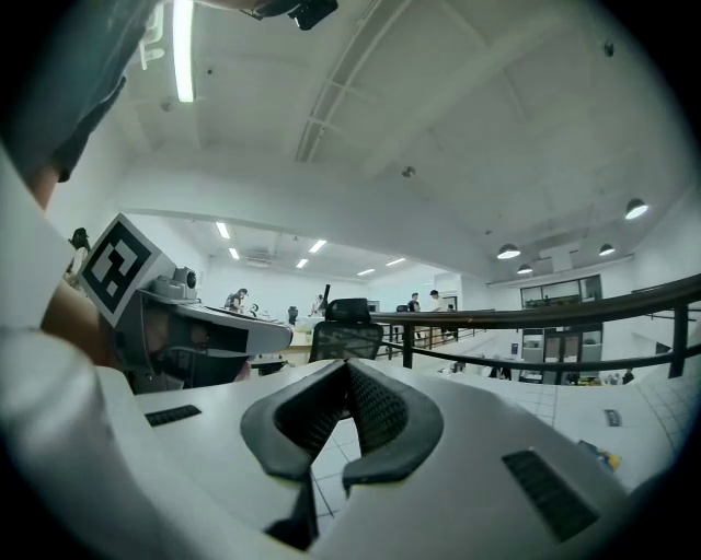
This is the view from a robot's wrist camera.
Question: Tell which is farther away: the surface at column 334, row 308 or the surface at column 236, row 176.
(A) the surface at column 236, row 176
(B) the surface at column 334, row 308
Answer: (A) the surface at column 236, row 176

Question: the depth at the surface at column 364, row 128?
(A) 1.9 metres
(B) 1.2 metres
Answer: (A) 1.9 metres

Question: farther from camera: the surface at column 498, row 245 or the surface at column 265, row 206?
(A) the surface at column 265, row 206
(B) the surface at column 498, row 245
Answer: (B) the surface at column 498, row 245

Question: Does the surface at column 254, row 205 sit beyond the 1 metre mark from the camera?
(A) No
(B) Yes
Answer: (B) Yes

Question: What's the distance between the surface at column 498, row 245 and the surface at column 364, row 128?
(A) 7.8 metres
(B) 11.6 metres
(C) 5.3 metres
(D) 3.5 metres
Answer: (C) 5.3 metres

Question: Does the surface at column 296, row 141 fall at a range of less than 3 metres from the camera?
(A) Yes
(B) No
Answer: (A) Yes

